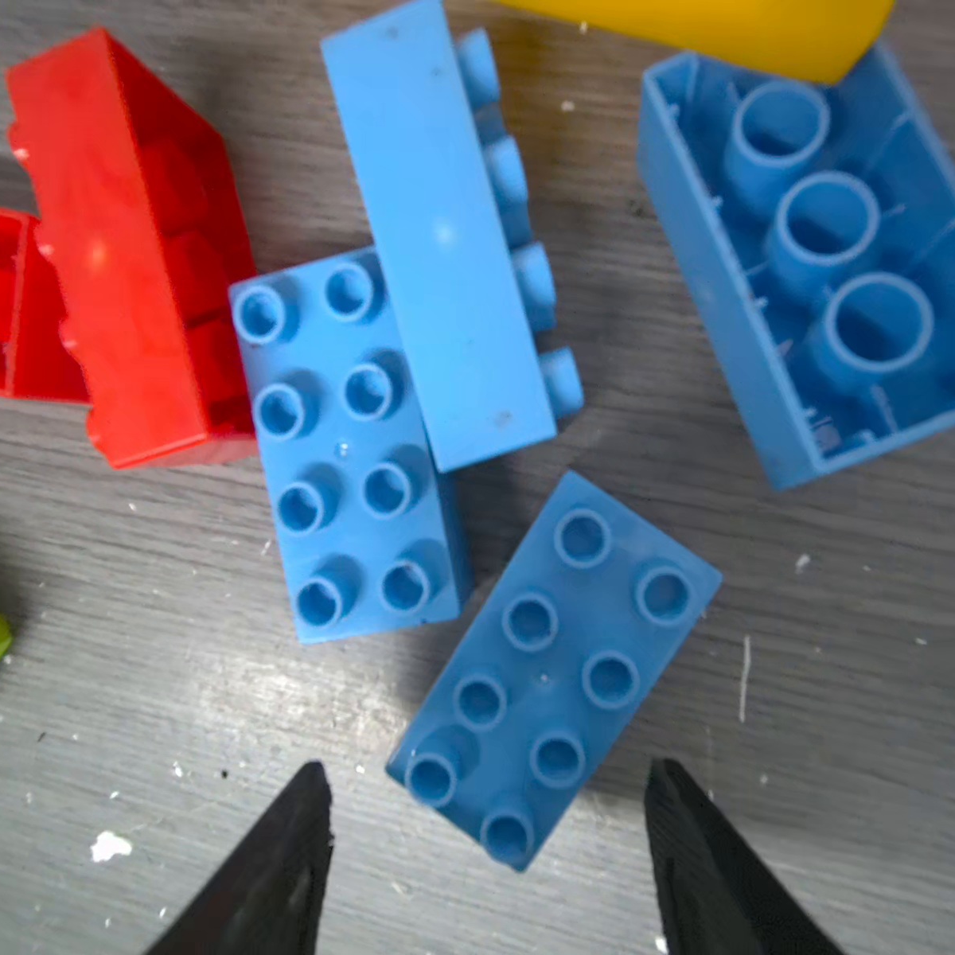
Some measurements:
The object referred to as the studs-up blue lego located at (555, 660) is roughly 6 cm long.
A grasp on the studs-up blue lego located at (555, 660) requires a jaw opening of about 3 cm.
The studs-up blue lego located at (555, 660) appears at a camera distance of 9 cm.
